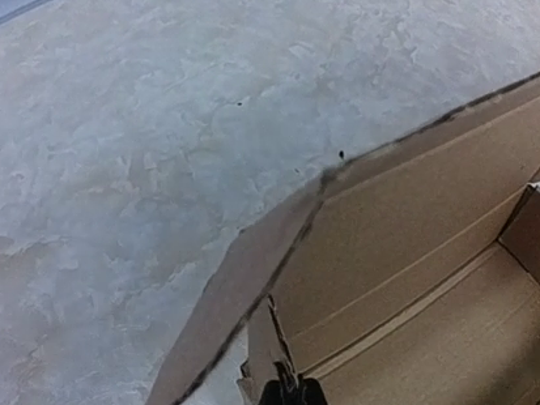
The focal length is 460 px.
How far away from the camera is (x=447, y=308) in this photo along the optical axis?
0.762 feet

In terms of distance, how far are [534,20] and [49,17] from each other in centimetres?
52.3

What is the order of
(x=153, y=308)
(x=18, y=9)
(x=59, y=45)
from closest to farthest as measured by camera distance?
(x=153, y=308)
(x=59, y=45)
(x=18, y=9)

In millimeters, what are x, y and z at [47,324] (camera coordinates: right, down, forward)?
(-111, 62, 208)

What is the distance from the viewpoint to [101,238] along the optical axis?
0.24 meters

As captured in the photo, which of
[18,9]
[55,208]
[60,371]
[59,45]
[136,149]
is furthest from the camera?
[18,9]

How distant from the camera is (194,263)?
239 mm

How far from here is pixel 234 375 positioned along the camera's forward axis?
208 millimetres

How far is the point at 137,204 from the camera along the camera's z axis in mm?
254

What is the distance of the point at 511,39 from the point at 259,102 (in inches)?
11.88

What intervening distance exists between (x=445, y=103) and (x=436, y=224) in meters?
0.21

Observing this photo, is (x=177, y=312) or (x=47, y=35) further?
(x=47, y=35)

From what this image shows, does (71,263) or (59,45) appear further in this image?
(59,45)

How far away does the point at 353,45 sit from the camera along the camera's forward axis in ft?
1.20

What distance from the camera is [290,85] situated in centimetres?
32.7

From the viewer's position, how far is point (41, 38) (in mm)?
327

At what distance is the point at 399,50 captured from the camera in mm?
372

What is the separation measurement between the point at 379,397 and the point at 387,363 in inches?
0.71

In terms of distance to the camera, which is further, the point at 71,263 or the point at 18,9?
the point at 18,9

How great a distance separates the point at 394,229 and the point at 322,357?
9.5 centimetres

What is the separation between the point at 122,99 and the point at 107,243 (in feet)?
0.36

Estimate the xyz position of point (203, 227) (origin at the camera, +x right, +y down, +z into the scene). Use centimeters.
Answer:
(-3.7, 1.4, 25.2)

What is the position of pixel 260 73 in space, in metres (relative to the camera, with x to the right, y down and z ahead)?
(-0.007, -0.094, 0.329)
